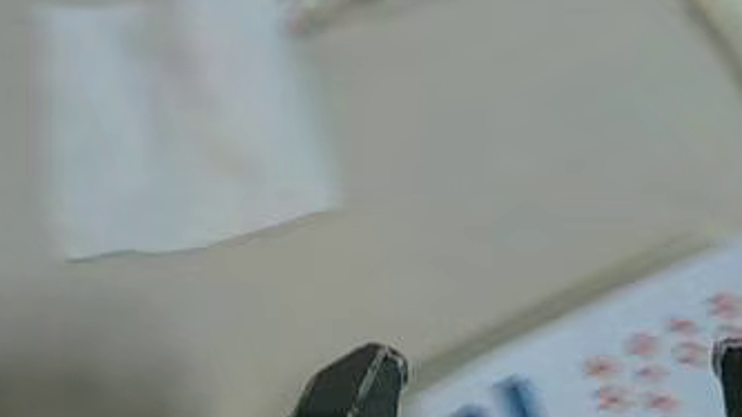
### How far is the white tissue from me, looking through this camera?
From the lens, the white tissue is about 29.6cm away.

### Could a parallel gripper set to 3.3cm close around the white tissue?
No.

